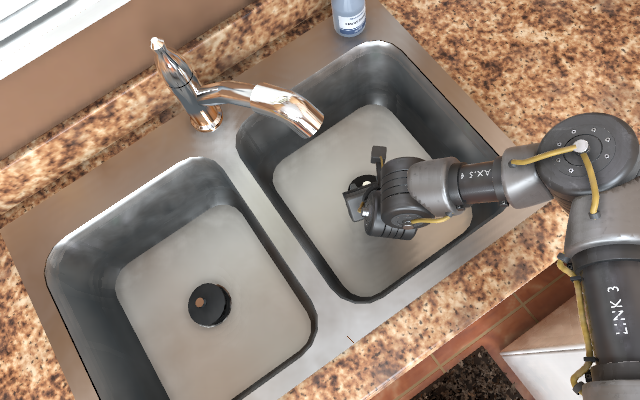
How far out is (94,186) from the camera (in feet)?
2.879

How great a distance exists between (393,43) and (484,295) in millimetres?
476

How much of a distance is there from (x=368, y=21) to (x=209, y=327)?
66.0 centimetres

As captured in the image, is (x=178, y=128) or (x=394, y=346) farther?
(x=178, y=128)

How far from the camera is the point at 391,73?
38.20 inches

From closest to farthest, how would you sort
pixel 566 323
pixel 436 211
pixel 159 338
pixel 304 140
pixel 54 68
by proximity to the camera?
pixel 436 211, pixel 54 68, pixel 159 338, pixel 304 140, pixel 566 323

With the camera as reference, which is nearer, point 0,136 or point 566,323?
point 0,136

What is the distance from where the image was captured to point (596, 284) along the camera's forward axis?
479mm

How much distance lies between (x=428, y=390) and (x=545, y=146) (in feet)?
3.958

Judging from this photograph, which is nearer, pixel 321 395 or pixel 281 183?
pixel 321 395

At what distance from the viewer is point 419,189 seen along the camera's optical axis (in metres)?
0.642

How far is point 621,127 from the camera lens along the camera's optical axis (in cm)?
50.3

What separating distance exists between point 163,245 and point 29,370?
322 millimetres

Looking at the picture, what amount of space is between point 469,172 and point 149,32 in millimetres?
538

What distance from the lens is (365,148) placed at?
3.405ft

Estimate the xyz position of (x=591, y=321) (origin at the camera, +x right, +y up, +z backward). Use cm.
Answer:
(26.4, -11.8, -47.8)

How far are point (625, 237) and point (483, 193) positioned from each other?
0.562ft

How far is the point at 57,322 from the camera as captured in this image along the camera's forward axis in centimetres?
80.5

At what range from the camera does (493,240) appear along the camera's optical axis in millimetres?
771

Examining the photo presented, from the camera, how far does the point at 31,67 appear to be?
0.705 meters

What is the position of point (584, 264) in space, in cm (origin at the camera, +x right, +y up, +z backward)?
(26.4, -6.4, -49.1)

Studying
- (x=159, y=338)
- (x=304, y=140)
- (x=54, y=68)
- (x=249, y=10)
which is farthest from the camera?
(x=304, y=140)

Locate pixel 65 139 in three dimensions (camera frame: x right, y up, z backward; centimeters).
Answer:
(-42.9, 10.2, -82.7)
